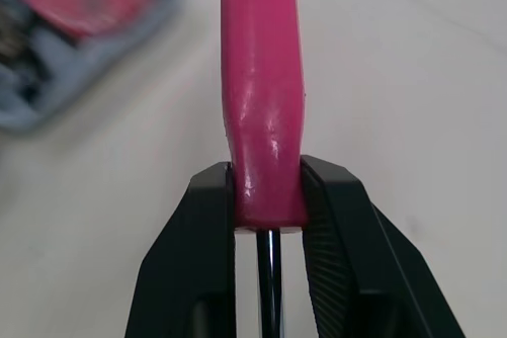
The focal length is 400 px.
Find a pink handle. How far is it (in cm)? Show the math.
Location: (259, 29)
Opposite edges: (222, 75), (302, 73)
Size in pixels = √((302 - 222)² + (75 - 73)²) = 80 px
Physical size ≈ 2.0 cm
Depth = focal length · physical size / size in pixels = 400 · 2.0 / 80 = 10.0 cm
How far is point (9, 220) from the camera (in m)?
0.163
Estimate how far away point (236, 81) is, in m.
0.099
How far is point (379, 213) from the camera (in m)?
0.072
